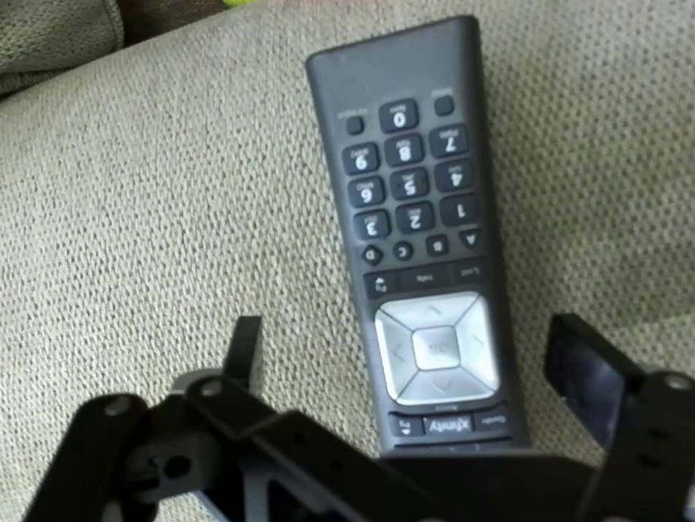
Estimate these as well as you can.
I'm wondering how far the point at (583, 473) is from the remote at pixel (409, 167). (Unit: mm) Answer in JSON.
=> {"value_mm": 91}
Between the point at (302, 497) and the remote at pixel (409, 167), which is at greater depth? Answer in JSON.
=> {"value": "remote at pixel (409, 167)"}
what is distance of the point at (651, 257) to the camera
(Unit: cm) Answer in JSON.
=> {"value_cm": 17.1}
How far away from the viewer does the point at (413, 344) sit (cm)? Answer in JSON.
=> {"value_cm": 16.4}
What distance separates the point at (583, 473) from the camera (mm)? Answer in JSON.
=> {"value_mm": 93}
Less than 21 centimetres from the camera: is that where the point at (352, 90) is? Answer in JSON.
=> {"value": true}
